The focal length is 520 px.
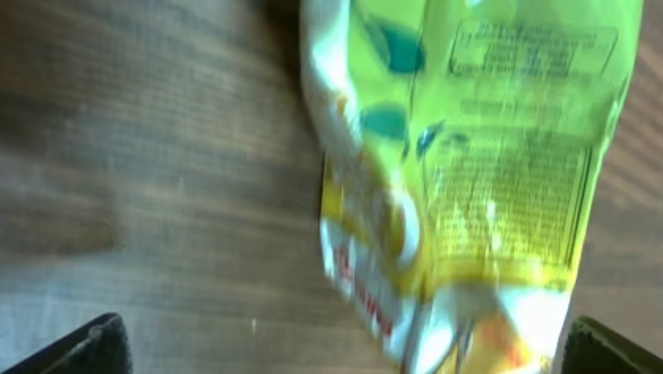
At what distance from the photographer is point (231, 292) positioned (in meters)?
0.132

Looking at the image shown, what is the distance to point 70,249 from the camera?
0.362 feet

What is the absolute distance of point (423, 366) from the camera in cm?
10.9

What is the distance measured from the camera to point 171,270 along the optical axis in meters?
0.123

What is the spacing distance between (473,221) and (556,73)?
3.1 cm

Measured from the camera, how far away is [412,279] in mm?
104

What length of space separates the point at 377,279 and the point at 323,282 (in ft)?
0.108

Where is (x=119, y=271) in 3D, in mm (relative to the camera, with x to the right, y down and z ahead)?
(-47, 19, 117)

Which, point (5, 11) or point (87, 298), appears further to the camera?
point (87, 298)

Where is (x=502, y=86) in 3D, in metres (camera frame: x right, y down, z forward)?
(0.030, -0.018, 0.089)

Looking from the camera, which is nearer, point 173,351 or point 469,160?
point 469,160

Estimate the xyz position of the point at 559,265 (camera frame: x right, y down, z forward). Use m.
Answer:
(0.045, 0.015, 0.101)

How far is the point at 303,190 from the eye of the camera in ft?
0.430

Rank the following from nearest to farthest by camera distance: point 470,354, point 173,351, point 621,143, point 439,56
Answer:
point 439,56, point 470,354, point 173,351, point 621,143

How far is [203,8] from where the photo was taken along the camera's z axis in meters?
0.105

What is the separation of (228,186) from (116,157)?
26 millimetres

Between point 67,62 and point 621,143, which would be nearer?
point 67,62

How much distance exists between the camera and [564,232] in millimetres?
99

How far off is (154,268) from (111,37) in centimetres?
5.2

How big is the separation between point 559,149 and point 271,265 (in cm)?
7.6

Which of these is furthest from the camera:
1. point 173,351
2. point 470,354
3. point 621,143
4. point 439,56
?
point 621,143

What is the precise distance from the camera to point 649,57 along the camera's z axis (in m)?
0.176

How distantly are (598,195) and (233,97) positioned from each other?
0.146m
